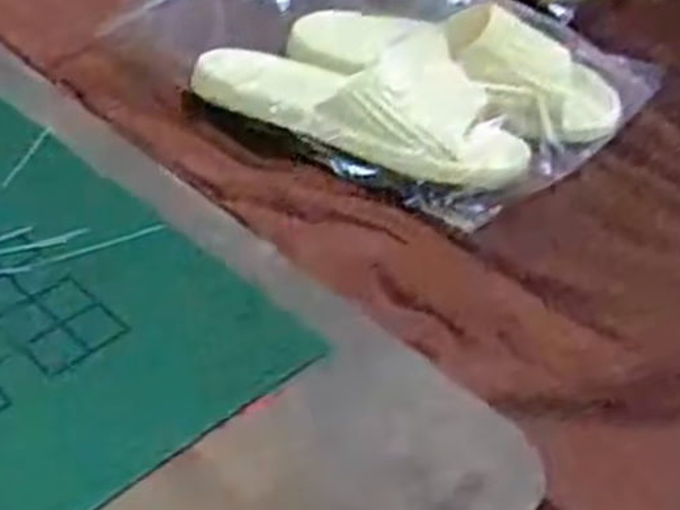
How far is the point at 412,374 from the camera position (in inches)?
22.45

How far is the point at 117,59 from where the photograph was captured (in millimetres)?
756

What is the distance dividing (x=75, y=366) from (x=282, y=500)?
13.8 centimetres

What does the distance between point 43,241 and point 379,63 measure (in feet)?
1.070

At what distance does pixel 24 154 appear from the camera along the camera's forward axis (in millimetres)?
665

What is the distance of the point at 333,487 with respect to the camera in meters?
0.516

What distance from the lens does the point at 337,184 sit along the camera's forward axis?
70.3cm

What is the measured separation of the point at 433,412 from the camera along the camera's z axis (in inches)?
21.92

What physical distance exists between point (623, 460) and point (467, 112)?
35.7 centimetres

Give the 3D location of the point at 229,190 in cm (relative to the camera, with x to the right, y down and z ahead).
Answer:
(-7.9, -4.5, 70.0)

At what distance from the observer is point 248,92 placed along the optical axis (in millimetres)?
747

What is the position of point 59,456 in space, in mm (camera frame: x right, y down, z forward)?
(-148, 107, 502)

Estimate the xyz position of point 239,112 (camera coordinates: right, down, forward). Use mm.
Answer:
(-79, -106, 756)

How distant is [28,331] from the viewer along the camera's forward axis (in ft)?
1.804

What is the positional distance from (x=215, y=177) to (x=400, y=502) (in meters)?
0.286

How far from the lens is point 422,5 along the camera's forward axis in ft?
2.866

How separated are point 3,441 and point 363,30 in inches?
18.58
